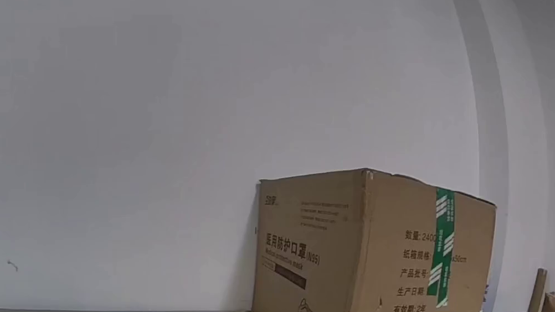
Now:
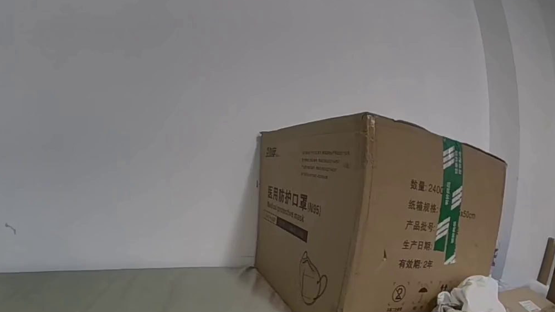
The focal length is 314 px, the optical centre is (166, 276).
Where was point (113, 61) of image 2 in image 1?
[121, 105]
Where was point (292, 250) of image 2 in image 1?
[291, 296]
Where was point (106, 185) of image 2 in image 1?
[110, 228]
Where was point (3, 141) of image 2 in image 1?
[10, 178]
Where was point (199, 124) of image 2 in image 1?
[202, 171]
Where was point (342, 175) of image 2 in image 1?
[340, 226]
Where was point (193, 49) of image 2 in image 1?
[198, 97]
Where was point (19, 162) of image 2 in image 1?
[25, 199]
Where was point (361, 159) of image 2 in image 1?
[360, 212]
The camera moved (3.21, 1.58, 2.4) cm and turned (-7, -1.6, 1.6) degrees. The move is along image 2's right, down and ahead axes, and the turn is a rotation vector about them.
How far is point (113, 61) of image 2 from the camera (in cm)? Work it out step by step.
Same point in image 1: (121, 105)
Lens distortion: too large to triangulate
Estimated depth ~ 91.0 cm
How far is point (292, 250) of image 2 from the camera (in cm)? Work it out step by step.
Same point in image 1: (291, 296)
Lens distortion: too large to triangulate
Estimated depth ~ 82.7 cm
